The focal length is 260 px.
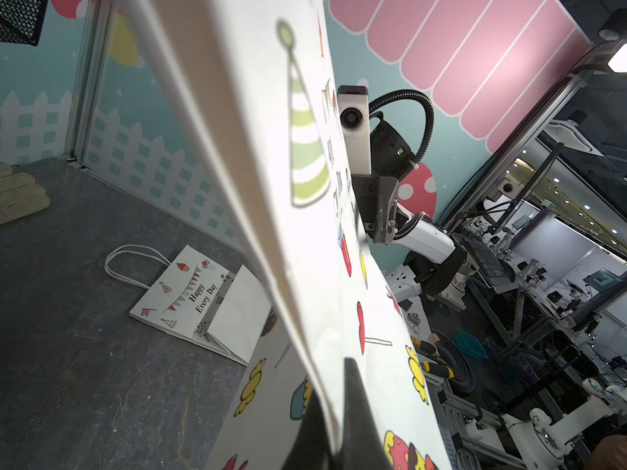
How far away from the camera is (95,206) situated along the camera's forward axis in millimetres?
667

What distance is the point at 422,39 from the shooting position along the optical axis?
59.2 centimetres

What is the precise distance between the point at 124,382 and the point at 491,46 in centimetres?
97.5

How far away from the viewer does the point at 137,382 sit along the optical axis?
45.4 centimetres

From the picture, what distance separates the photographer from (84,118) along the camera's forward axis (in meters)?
0.730

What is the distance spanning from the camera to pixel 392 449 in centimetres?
10.4

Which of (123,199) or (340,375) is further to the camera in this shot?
(123,199)

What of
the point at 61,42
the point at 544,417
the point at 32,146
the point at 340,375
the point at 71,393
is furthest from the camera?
the point at 544,417

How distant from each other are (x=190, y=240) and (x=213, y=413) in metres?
0.418

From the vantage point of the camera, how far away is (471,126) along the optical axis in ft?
2.192

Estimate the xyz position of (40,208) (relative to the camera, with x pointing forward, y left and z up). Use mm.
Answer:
(587, 558, 52)

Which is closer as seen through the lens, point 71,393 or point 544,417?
point 71,393

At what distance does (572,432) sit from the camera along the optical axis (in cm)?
70.2

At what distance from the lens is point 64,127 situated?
72.0 centimetres

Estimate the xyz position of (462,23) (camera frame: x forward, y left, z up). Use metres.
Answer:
(0.571, -0.347, 0.461)

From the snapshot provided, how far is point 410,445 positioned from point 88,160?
1010 millimetres

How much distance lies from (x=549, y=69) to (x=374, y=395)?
0.865m

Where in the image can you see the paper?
[312,244]
